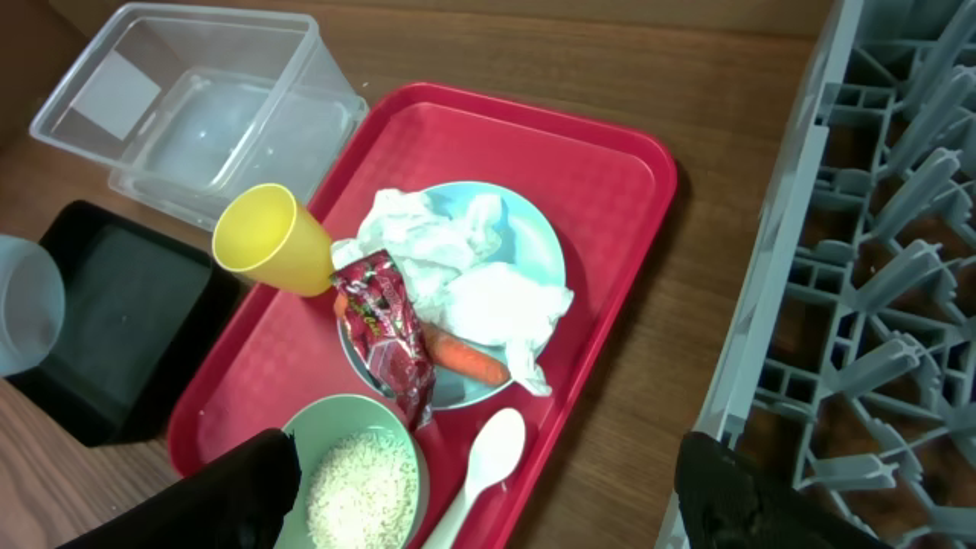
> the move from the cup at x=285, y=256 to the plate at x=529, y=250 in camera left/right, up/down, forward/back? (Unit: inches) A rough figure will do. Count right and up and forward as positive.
7, 0, 0
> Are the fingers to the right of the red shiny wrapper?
yes
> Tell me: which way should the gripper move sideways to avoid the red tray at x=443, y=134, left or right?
right
